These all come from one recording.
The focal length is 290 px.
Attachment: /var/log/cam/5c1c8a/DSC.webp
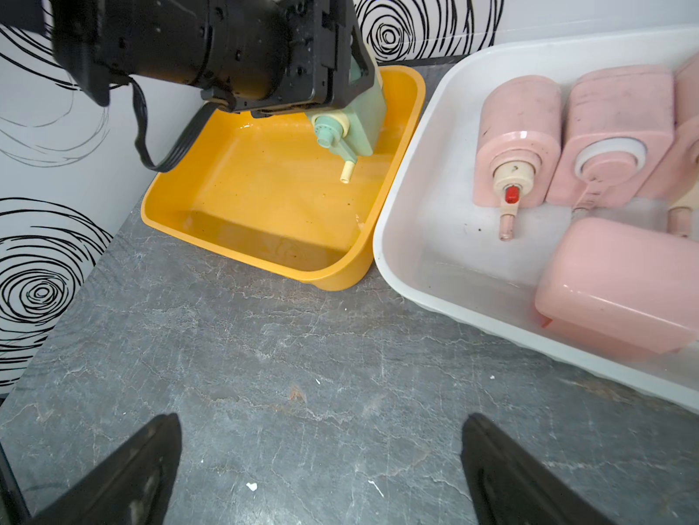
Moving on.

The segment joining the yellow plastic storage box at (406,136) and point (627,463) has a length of 27.0 centimetres.
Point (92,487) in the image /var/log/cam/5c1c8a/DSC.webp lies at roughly 5.9 centimetres from the camera.
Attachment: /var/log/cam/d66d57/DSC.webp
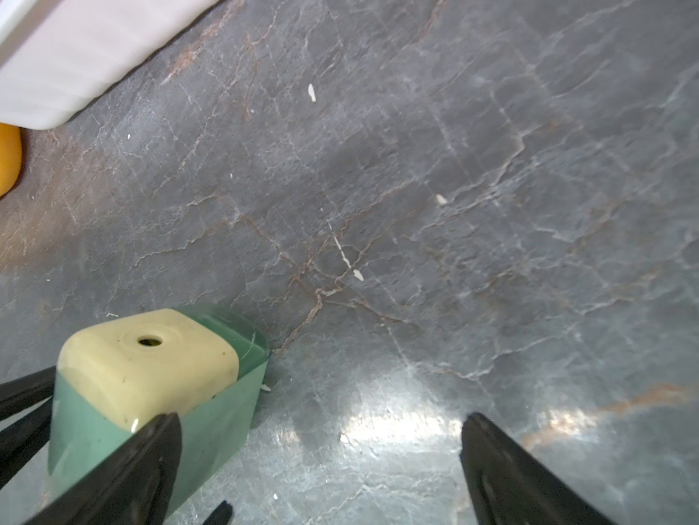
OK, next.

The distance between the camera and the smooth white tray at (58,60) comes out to 14.7 centimetres.
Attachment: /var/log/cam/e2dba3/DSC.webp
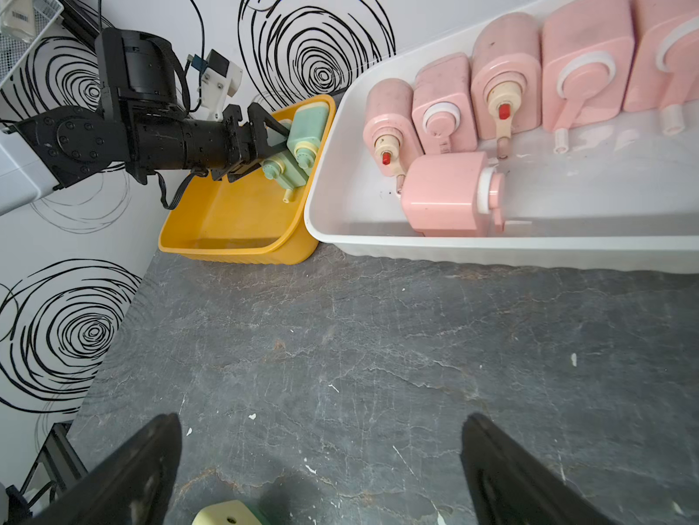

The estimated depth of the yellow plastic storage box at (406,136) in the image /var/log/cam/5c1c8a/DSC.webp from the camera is 27.8 centimetres.
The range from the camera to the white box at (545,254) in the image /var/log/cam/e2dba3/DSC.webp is 21.9 centimetres.
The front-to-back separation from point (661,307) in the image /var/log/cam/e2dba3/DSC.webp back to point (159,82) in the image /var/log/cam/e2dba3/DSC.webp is 6.4 centimetres.
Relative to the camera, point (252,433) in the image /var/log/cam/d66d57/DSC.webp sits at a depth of 16.7 centimetres.
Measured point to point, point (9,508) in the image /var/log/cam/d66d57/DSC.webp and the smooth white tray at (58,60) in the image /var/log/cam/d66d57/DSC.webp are 40.4 centimetres apart.
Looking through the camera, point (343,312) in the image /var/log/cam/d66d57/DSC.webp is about 14.7 centimetres away.
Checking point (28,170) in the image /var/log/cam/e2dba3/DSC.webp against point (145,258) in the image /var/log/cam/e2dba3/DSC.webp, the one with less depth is point (28,170) in the image /var/log/cam/e2dba3/DSC.webp.
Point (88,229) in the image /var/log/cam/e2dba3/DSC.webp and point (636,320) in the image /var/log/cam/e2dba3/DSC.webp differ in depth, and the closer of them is point (636,320) in the image /var/log/cam/e2dba3/DSC.webp.
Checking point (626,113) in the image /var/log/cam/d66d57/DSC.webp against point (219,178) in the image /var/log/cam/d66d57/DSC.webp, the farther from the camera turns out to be point (219,178) in the image /var/log/cam/d66d57/DSC.webp.
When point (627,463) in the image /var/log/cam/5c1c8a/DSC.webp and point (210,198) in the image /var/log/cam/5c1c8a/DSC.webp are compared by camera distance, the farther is point (210,198) in the image /var/log/cam/5c1c8a/DSC.webp.
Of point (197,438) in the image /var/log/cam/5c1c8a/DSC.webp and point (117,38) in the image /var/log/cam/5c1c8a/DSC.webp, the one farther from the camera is point (197,438) in the image /var/log/cam/5c1c8a/DSC.webp.
